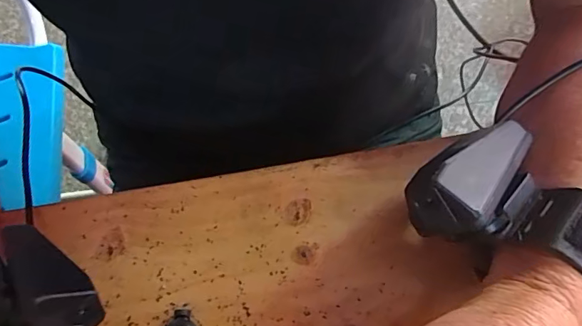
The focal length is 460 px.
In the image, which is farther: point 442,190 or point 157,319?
point 157,319

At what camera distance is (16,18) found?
2.168ft

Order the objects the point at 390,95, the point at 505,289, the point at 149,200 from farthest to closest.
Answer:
the point at 390,95 → the point at 149,200 → the point at 505,289

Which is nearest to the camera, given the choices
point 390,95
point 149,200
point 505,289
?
point 505,289

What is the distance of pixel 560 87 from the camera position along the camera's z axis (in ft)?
0.780

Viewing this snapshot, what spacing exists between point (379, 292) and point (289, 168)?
0.287 feet

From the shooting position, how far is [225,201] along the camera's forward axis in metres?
0.267

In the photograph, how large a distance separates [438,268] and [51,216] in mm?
223

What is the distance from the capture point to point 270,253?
256 mm

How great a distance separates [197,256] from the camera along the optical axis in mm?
254

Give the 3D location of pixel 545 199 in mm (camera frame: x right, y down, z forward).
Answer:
(111, 17, 205)

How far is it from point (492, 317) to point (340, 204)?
0.377ft

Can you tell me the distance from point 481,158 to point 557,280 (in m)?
0.057

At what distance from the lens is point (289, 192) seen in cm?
26.9

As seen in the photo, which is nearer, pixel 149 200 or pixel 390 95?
pixel 149 200

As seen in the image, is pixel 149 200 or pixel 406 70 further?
pixel 406 70

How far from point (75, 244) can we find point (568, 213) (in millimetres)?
245

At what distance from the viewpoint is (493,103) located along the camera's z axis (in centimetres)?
111.4

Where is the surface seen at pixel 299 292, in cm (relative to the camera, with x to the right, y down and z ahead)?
(0.4, 7.1, 24.7)

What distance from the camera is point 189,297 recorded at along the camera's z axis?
0.245 meters

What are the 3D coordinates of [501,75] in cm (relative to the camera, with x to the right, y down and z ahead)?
(48.8, -20.2, 111.8)

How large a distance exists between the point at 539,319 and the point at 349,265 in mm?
107

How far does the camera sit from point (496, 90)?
3.696 ft
